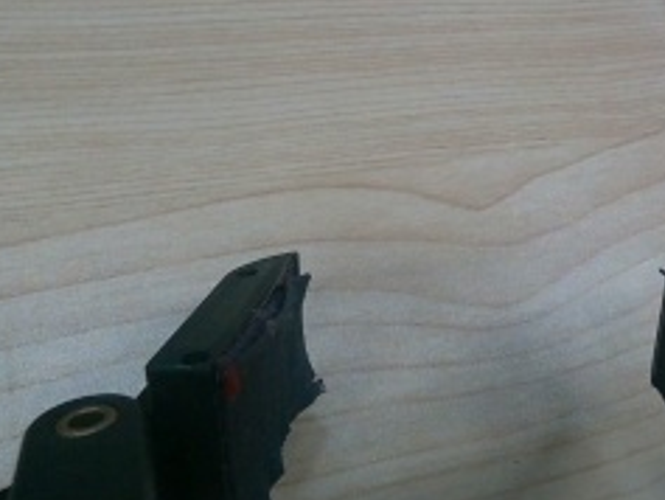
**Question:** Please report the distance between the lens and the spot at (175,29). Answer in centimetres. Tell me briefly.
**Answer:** Approximately 16.5 centimeters.

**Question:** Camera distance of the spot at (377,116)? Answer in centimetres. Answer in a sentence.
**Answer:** The camera is 15.0 centimeters from the spot at (377,116).

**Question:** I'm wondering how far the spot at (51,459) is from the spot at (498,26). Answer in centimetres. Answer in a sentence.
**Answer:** My estimate is 15.4 centimeters.

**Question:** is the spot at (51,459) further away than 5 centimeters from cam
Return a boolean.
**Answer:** true

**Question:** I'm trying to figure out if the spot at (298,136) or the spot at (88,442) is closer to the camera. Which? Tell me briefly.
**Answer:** the spot at (88,442)

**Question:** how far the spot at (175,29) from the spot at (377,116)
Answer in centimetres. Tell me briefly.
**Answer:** Roughly 5.7 centimeters in a straight line.

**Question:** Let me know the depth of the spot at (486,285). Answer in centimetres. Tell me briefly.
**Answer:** About 12.5 centimeters.

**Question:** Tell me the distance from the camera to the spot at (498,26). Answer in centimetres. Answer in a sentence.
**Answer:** It's about 17.0 centimeters away.

